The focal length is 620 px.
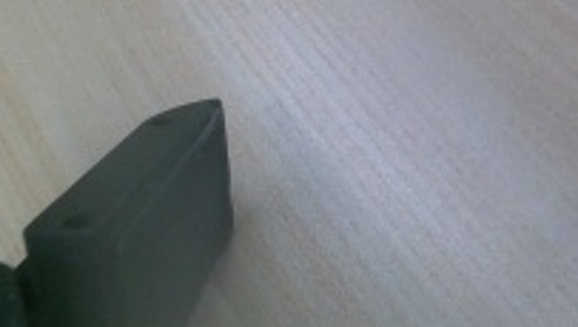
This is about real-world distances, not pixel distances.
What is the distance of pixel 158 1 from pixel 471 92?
67mm

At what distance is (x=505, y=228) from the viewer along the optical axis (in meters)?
0.100

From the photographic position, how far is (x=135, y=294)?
70 mm

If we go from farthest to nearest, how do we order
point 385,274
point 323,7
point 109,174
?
1. point 323,7
2. point 385,274
3. point 109,174

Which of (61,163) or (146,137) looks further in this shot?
(61,163)

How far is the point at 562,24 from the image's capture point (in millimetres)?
113

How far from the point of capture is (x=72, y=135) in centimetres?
12.2

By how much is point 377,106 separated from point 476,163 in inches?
0.83

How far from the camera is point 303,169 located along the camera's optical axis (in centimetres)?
11.1

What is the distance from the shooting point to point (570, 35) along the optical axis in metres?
0.111

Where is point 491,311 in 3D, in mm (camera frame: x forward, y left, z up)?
(95, -31, -23)

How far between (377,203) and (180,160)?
3.9cm

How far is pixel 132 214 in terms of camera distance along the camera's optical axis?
0.069 m

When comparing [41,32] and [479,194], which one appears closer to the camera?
[479,194]

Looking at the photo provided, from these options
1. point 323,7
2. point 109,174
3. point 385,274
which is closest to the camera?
point 109,174

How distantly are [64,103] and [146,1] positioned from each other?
2.6cm

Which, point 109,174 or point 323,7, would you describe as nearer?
point 109,174

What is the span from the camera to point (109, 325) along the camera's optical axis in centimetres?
6.8

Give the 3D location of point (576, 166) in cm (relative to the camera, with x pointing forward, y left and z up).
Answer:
(10.1, -5.0, -0.1)

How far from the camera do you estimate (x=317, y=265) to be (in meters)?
0.103

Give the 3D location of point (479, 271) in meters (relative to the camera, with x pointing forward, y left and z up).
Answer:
(0.098, -0.031, -0.017)

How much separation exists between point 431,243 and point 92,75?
0.072m

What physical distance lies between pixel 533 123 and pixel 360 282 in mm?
42
